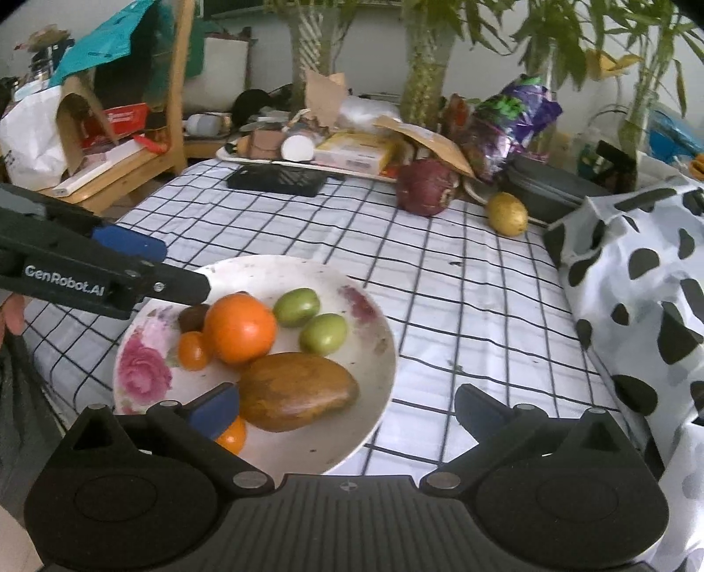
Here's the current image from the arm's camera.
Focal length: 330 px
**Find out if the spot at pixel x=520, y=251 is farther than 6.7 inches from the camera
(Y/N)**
Y.

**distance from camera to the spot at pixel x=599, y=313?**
About 10.8 inches.

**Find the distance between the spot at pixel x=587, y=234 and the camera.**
About 13.1 inches.

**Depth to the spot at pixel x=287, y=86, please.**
About 31.7 inches.

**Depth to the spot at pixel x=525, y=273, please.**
About 13.5 inches.

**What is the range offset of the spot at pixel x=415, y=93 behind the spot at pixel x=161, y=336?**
About 10.5 inches.

